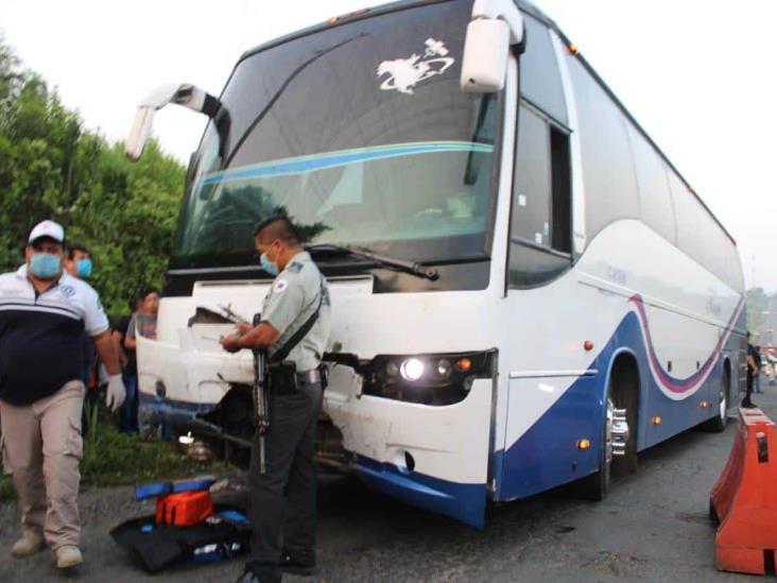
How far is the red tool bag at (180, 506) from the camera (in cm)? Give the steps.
Edges: (154, 512), (213, 506)
Actual size ≈ 34.8 cm
Size in pixels = √((213 − 154)² + (512 − 506)²) = 59 px
Focal length ≈ 780 px
Depth = focal length × actual size / size in pixels = 780 × 34.8 / 59 = 460.1 cm
